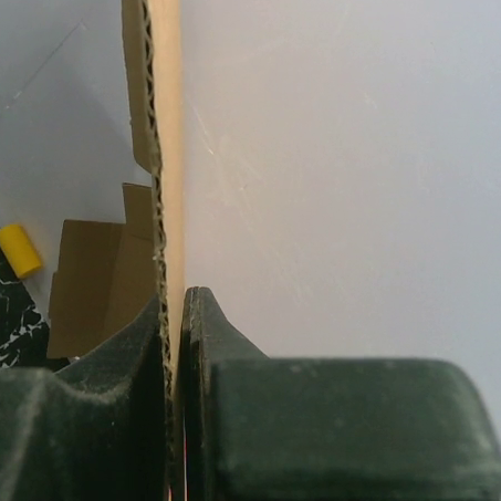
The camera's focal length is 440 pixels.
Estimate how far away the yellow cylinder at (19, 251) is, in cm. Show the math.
True size ≈ 5.9 cm
Opposite edges: (5, 227), (31, 272)
Size in the image = √((31 − 5)² + (272 − 227)²) = 52 px
Distance = focal length × true size / size in the image = 440 × 5.9 / 52 = 49.9 cm
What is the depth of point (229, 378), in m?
0.042
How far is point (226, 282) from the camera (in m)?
0.402
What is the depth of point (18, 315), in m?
0.485
